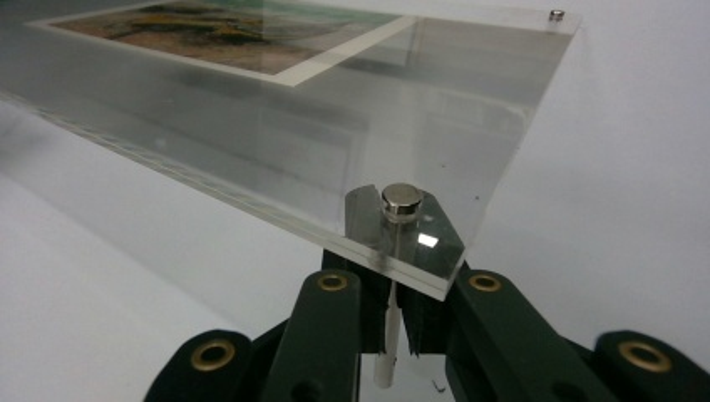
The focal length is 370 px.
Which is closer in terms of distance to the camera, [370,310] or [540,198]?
[370,310]

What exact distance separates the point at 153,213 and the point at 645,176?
8.95 inches

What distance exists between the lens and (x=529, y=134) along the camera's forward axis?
17.6cm

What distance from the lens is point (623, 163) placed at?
15.8cm

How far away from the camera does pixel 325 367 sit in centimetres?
5.1

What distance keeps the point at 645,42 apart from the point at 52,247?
0.33m

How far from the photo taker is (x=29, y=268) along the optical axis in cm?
17.5

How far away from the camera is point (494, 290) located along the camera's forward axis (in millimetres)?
71

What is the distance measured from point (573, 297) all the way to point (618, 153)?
7.6cm

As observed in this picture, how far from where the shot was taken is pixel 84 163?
0.709ft

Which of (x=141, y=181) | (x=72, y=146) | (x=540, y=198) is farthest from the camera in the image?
(x=72, y=146)

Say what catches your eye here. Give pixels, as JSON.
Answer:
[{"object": "like pin", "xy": [385, 364]}]

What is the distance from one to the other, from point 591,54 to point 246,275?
21.9 cm

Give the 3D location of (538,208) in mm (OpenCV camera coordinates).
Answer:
(77, 3, 151)

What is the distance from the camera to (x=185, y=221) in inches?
6.97

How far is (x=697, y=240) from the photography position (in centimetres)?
13.3

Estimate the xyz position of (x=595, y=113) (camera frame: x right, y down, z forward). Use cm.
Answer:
(11.9, -4.3, 17.8)

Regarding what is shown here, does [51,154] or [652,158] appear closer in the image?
[652,158]
